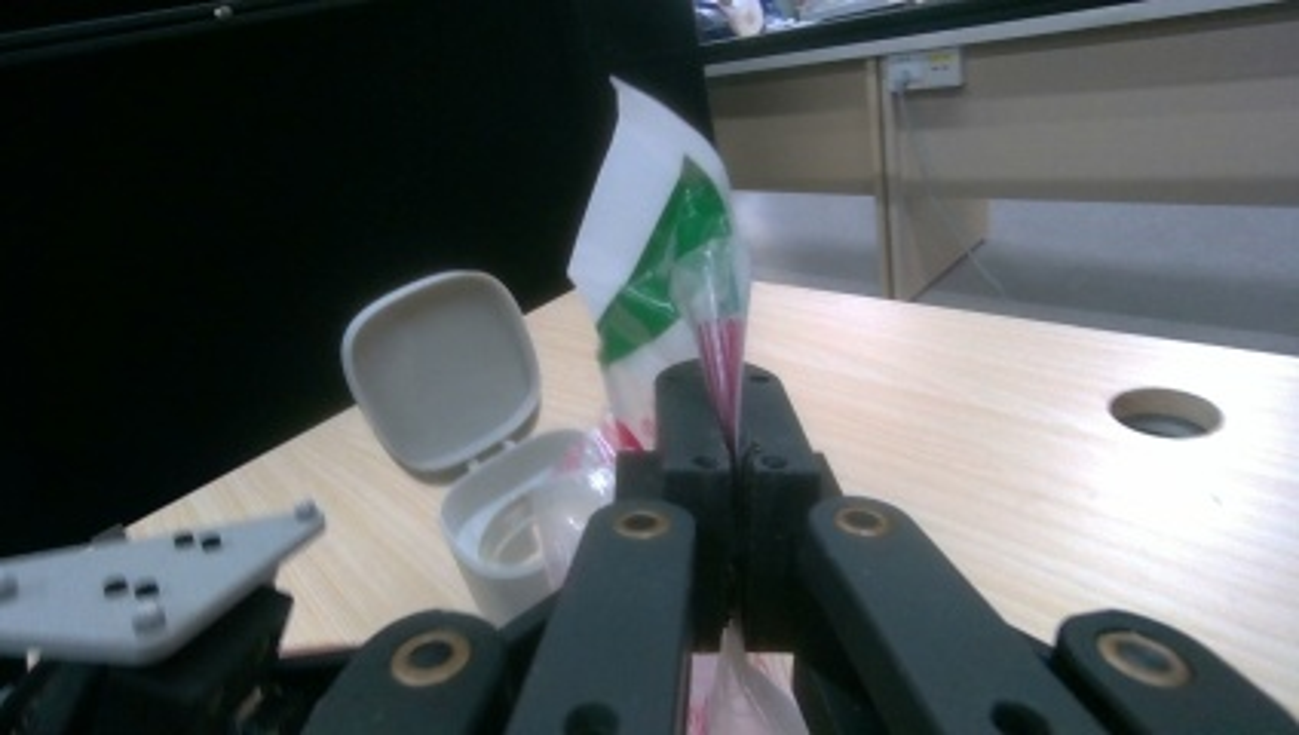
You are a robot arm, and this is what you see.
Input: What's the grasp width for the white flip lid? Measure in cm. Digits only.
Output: 7.4
